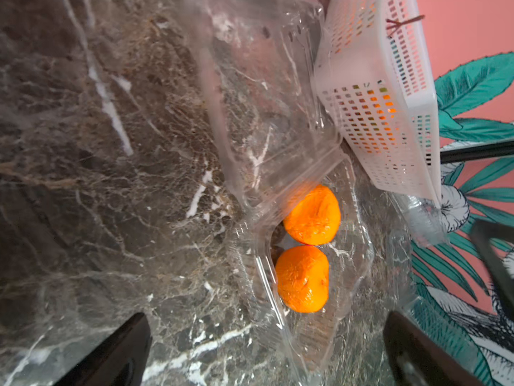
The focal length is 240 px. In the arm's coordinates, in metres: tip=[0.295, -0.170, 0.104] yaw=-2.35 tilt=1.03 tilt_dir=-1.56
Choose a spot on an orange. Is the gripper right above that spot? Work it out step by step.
Orange: pixel (302, 262)
Where the gripper would land: (155, 291)
Offset right in the picture: about 0.113 m
Offset up in the picture: about 0.011 m
Picture right, in the arm's axes = (cos(yaw), sin(yaw)) = (cos(-2.35), sin(-2.35)) = (-0.703, -0.711)
Picture up, in the arm's axes = (-sin(yaw), cos(yaw)) = (0.711, -0.703)
Move = offset right * picture right + offset up * picture up = 0.113 * (-0.703, -0.711) + 0.011 * (0.711, -0.703) = (-0.072, -0.088) m
New position = tip + move = (0.295, -0.170) + (-0.072, -0.088) = (0.223, -0.258) m
Length of the move = sqrt((-0.072)^2 + (-0.088)^2) = 0.114 m
Lined up (within 0.02 m)? 0.114 >= 0.02, so no
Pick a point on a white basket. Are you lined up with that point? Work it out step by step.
White basket: pixel (374, 87)
Where the gripper would land: (155, 291)
Offset right in the picture: about 0.186 m
Offset up in the picture: about 0.183 m
Picture right, in the arm's axes = (cos(yaw), sin(yaw)) = (cos(-2.35), sin(-2.35)) = (-0.703, -0.711)
Picture up, in the arm's axes = (-sin(yaw), cos(yaw)) = (0.711, -0.703)
Move = offset right * picture right + offset up * picture up = 0.186 * (-0.703, -0.711) + 0.183 * (0.711, -0.703) = (-0.001, -0.261) m
New position = tip + move = (0.295, -0.170) + (-0.001, -0.261) = (0.294, -0.431) m
Length of the move = sqrt((-0.001)^2 + (-0.261)^2) = 0.261 m
Lined up (within 0.02 m)? 0.261 >= 0.02, so no
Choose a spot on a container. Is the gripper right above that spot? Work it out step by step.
Container: pixel (255, 21)
Where the gripper would land: (155, 291)
Offset right in the picture: about 0.081 m
Offset up in the picture: about 0.238 m
Picture right, in the arm's axes = (cos(yaw), sin(yaw)) = (cos(-2.35), sin(-2.35)) = (-0.703, -0.711)
Picture up, in the arm's axes = (-sin(yaw), cos(yaw)) = (0.711, -0.703)
Move = offset right * picture right + offset up * picture up = 0.081 * (-0.703, -0.711) + 0.238 * (0.711, -0.703) = (0.112, -0.225) m
New position = tip + move = (0.295, -0.170) + (0.112, -0.225) = (0.407, -0.395) m
Length of the move = sqrt(0.112^2 + (-0.225)^2) = 0.251 m
Lined up (within 0.02 m)? 0.251 >= 0.02, so no
